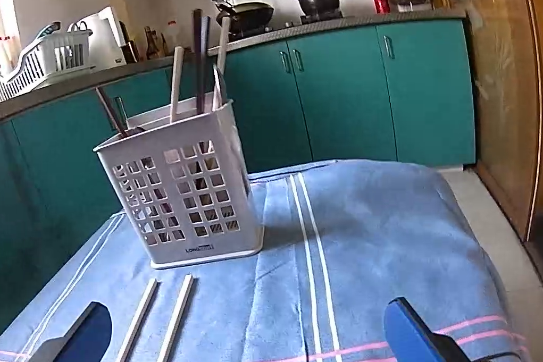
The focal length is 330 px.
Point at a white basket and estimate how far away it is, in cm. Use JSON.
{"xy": [179, 178], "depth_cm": 31.5}
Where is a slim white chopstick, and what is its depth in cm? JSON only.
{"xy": [138, 319], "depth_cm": 29.0}
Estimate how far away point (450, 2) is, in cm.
121.8
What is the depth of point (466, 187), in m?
1.249
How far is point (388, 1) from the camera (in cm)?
145.6
